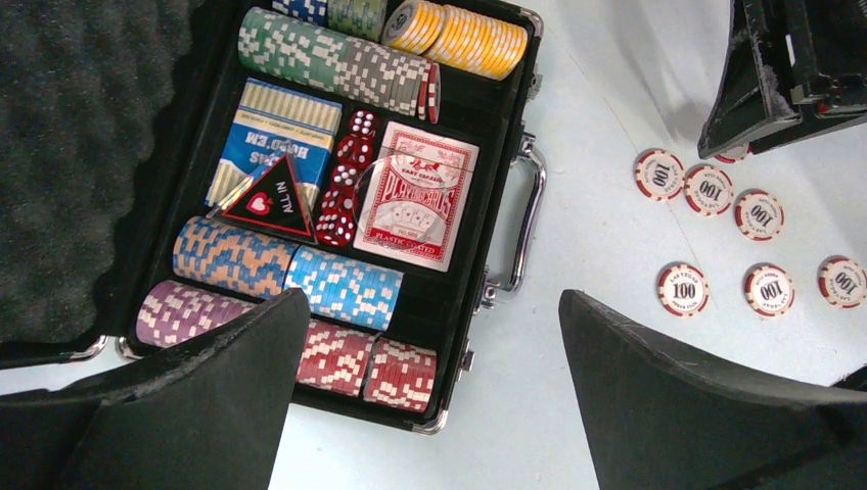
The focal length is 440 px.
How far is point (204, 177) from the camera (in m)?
0.283
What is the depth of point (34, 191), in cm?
21.2
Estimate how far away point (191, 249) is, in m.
0.260
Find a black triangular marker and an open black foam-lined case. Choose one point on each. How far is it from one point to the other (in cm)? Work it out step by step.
Black triangular marker: pixel (272, 194), depth ≈ 27.9 cm
Open black foam-lined case: pixel (93, 153), depth ≈ 23.8 cm
Offset across the image ≈ 8.5 cm
Depth offset = 27.9 - 23.8 = 4.1 cm
Total distance = √(offset across the image² + depth offset²) = √(8.5² + 4.1²) = 9.4 cm
